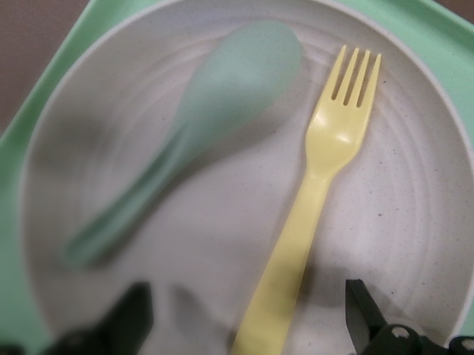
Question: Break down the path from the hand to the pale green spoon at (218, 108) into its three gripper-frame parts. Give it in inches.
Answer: 0.5 inches left, then 3.5 inches up, then 0.4 inches back

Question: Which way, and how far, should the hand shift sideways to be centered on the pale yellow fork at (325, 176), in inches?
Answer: 1.4 inches right

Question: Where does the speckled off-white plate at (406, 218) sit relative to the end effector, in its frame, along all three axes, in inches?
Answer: 2.9 inches right, then 1.5 inches up, then 0.2 inches back

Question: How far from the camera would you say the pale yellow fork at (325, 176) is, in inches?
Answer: about 6.0 inches

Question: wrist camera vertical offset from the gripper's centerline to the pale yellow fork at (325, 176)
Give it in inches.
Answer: 2.3 inches up

